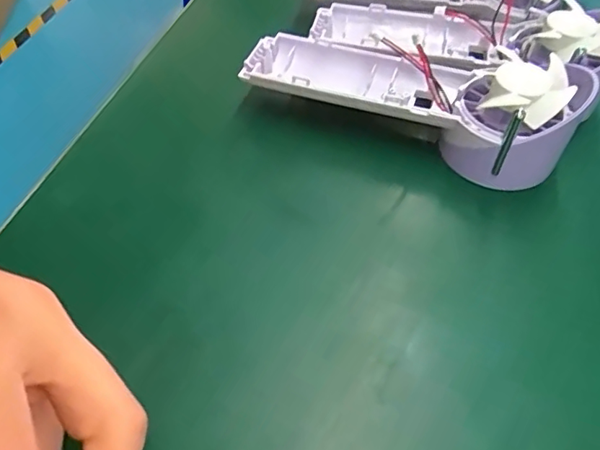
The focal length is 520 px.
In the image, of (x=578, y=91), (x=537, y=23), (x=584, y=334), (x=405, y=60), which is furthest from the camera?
(x=584, y=334)

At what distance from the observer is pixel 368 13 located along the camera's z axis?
0.319 metres

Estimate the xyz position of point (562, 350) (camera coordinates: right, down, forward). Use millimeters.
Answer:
(185, 88, 362)

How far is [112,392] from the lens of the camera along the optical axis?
0.535 feet

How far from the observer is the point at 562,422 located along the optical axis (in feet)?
1.305

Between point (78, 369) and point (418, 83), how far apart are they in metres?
0.215

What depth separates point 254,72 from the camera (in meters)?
0.280

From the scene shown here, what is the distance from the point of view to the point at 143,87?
781 mm

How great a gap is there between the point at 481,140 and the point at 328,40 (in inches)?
4.29

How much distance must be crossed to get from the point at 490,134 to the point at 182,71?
570 millimetres

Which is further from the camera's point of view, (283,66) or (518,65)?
(283,66)

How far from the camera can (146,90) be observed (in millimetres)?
783

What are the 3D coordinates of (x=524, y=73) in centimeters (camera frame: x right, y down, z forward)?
(11.5, -7.8, 26.6)

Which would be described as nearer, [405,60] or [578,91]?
[578,91]

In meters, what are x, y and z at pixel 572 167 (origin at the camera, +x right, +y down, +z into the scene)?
(0.146, -0.031, 0.277)

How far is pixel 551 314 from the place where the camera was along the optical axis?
349 mm

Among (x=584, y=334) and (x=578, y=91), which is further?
(x=584, y=334)

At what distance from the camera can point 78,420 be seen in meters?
0.157

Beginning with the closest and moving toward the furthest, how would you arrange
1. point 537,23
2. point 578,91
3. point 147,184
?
point 578,91 < point 537,23 < point 147,184

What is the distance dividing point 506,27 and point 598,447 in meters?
0.316

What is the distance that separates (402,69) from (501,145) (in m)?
0.073

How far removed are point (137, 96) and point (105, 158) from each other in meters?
0.128

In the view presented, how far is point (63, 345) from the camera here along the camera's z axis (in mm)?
164
